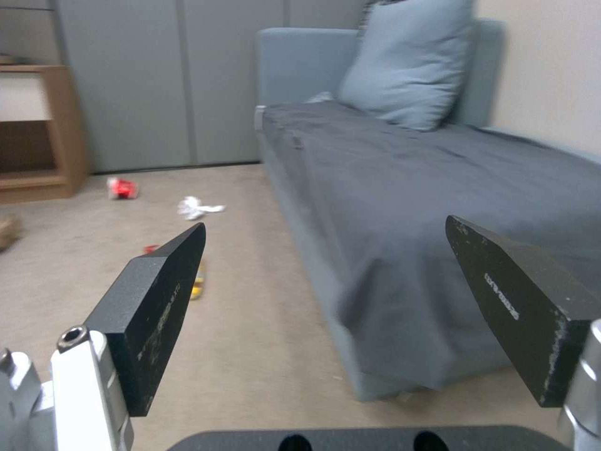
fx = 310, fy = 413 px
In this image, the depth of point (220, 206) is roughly 48.9in.
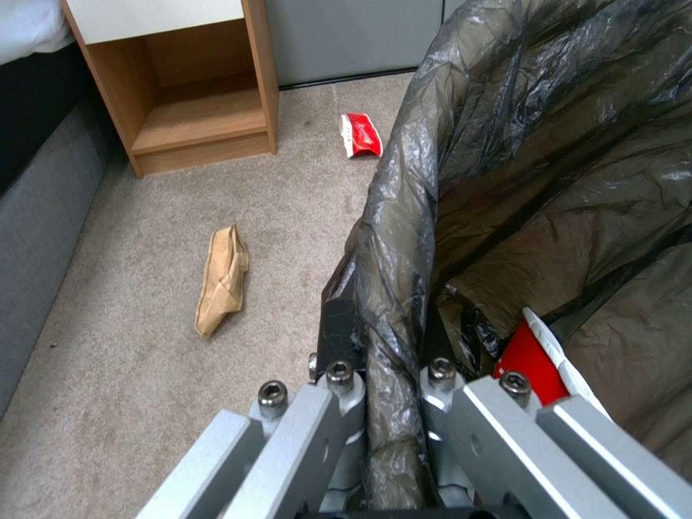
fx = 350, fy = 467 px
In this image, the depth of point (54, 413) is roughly 19.9in.
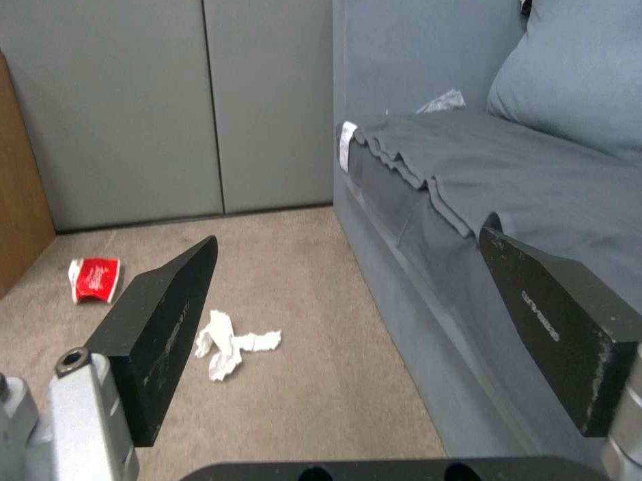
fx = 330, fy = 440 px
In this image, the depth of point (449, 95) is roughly 36.2in.
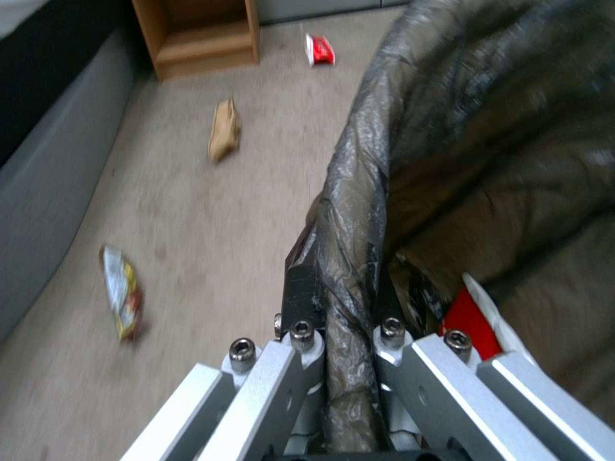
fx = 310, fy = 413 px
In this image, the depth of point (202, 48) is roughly 42.1in.
